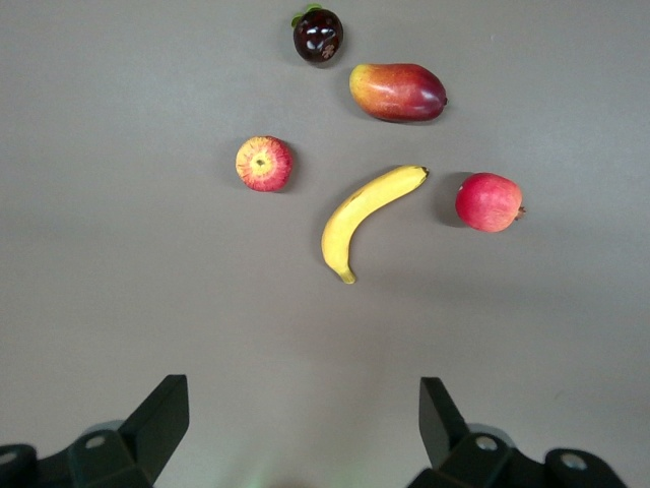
- The banana at x=363, y=218: how far in front of the fingers, along the direction the hand points?
- About 37.2 cm.
- The apple at x=265, y=164: how far in front of the fingers, along the direction the hand points?
- About 33.8 cm.
- The banana at x=363, y=218 is the target. How far do I shift sideways and vertically to align?
- Right: 5.6 cm, then up: 7.0 cm.
- Work out how much the end effector should move sideways and vertically to point at the apple at x=265, y=164.
- Left: 6.8 cm, then up: 13.8 cm.
